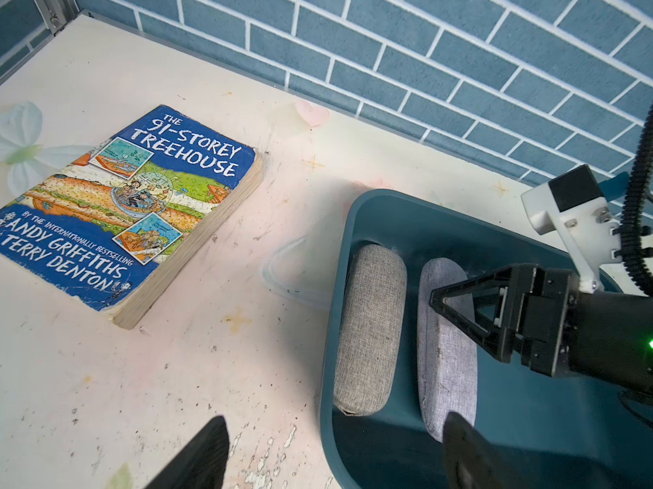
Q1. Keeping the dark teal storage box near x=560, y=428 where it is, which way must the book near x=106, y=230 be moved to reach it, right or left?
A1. right

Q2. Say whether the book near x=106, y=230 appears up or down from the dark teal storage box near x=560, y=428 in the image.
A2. up

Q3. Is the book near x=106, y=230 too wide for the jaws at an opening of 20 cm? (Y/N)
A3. N

